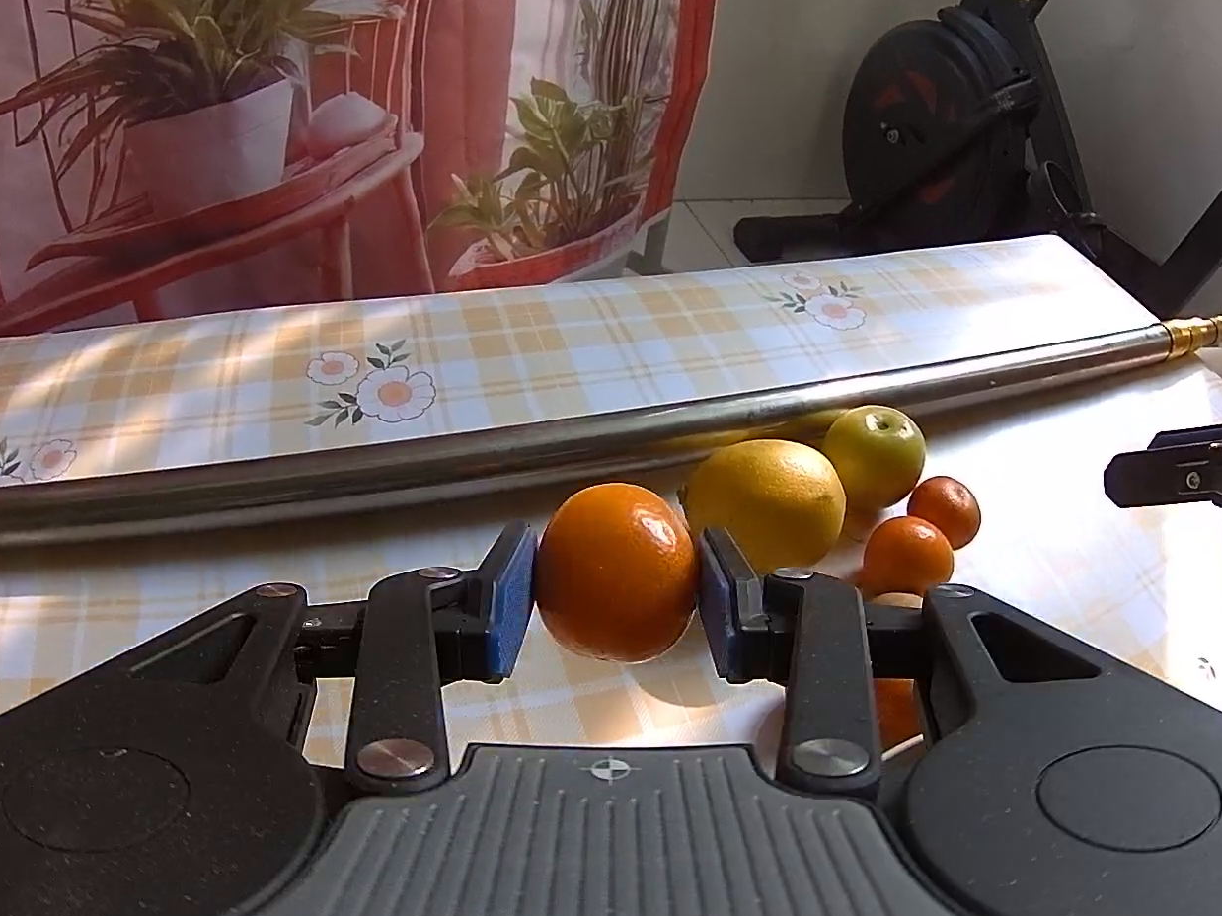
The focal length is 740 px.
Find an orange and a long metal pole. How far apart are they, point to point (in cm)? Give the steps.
Orange: at (617, 564), depth ≈ 13.5 cm
Long metal pole: at (420, 471), depth ≈ 28.4 cm
Difference in the image plane ≈ 7.7 cm
Depth difference = 28.4 − 13.5 = 14.9 cm
Total distance = √(difference in the image plane² + depth difference²) = √(7.7² + 14.9²) = 16.8 cm
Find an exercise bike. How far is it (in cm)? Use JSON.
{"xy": [957, 123], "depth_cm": 109.7}
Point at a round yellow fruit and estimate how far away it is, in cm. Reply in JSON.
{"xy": [875, 448], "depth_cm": 30.4}
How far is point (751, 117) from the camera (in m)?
1.44
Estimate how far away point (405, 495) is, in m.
0.28
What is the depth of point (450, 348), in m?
0.38
